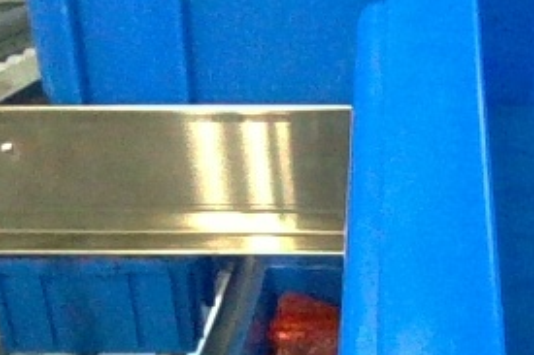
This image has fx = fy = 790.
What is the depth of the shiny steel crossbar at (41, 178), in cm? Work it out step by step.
True span ≈ 9.3 cm
Opposite edges: (41, 105), (41, 255)
Apparent span = 255 - 105 = 150 px
Depth = focal length × true span / apparent span = 790 × 9.3 / 150 = 49.0 cm
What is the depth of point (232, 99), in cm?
48.4
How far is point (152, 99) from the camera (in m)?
0.492
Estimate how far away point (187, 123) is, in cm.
44.7
